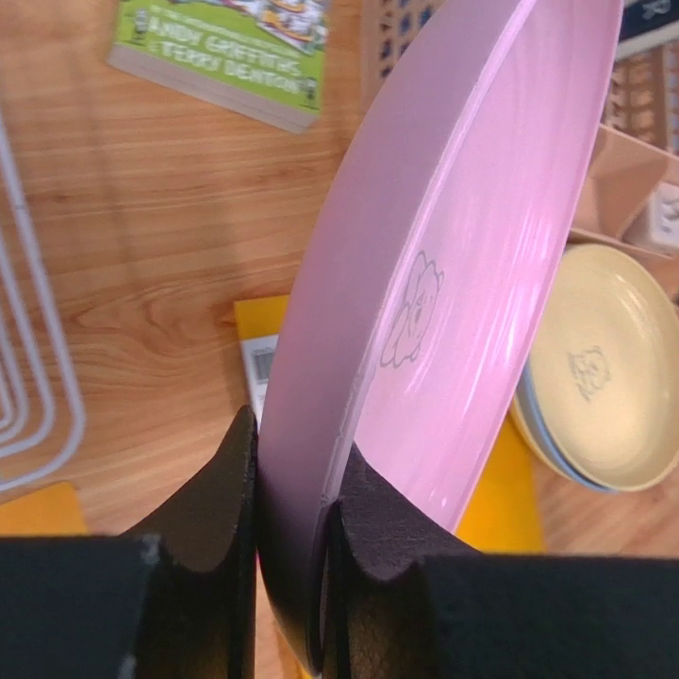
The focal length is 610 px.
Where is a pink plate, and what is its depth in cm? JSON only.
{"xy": [423, 201], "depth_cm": 8.7}
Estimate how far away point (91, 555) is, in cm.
3.4
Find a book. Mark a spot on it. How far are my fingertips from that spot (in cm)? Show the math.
Where the fingertips would meet: pixel (293, 423), depth ~ 14.9 cm
Book: pixel (231, 50), depth ~ 36.6 cm
Forward = object depth - fingertip depth = 36.6 - 14.9 = 21.7 cm
Right of the fingertips ~ -3.8 cm
Down from the fingertips ~ -19.6 cm
Distance = sqrt(forward**2 + right**2 + down**2) = sqrt(21.7**2 + (-3.8)**2 + (-19.6)**2) = 29.5 cm
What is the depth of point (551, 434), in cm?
44.2
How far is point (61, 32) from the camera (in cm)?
34.2
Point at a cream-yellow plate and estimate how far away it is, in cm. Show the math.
Pixel: (608, 364)
Edges: (606, 247), (613, 488)
Span in pixels = sqrt((613 - 606)**2 + (488 - 247)**2) = 241 px
Physical span ~ 19.6 cm
Depth = focal length * physical span / span in pixels = 610 * 19.6 / 241 = 49.6 cm
